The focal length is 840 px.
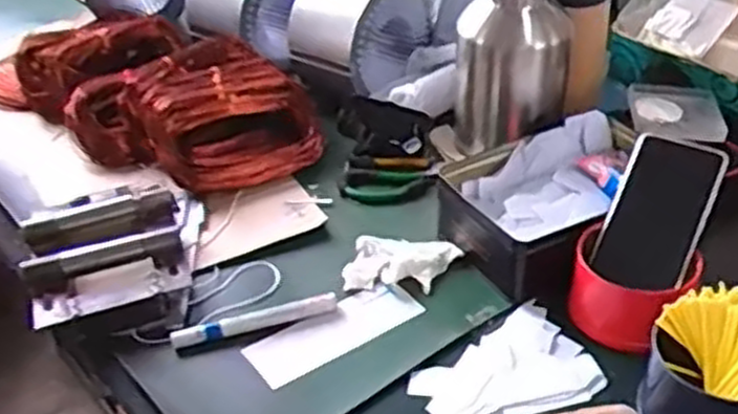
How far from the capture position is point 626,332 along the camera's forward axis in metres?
0.688

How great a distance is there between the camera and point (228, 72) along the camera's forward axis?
987mm

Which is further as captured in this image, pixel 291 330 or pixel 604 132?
pixel 604 132

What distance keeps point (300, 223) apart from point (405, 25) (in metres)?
0.304

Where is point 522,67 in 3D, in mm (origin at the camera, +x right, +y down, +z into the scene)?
(161, -146, 870)

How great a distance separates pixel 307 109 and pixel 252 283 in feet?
0.820

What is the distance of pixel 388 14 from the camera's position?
97.8 cm

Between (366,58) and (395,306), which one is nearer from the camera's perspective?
(395,306)

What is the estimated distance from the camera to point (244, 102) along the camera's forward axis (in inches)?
38.14

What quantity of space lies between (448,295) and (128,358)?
11.05 inches

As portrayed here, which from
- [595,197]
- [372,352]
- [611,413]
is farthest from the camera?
[595,197]

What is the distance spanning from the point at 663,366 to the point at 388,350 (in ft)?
0.738

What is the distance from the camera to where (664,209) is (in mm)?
702

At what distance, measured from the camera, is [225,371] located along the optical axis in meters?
0.713

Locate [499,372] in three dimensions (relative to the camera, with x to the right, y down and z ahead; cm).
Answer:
(10.6, 13.4, 67.0)

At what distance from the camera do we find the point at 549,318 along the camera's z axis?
0.725m

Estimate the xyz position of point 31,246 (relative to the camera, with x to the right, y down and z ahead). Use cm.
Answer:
(-33.8, 4.0, 85.8)

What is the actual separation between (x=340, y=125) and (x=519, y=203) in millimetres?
253

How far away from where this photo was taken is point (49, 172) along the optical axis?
1.083m

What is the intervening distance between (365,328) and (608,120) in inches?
13.85

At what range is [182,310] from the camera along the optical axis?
0.769 meters

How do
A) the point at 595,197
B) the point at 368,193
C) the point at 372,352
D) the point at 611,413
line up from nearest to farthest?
the point at 611,413 < the point at 372,352 < the point at 595,197 < the point at 368,193
